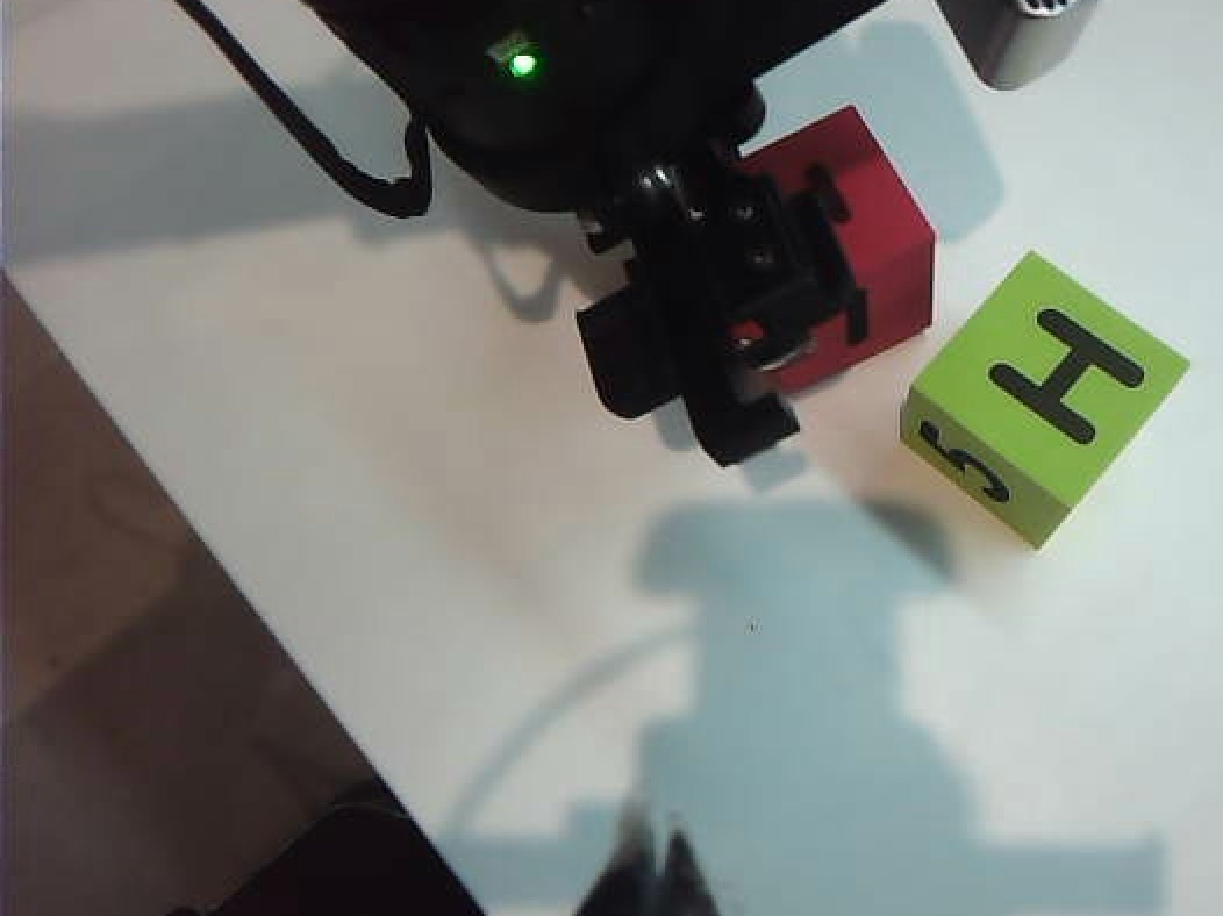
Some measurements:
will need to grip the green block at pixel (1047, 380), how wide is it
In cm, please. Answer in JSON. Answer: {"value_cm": 5.0}
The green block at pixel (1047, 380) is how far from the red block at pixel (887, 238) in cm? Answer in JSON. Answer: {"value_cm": 5.7}
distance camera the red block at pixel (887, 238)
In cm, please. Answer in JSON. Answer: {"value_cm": 28.4}
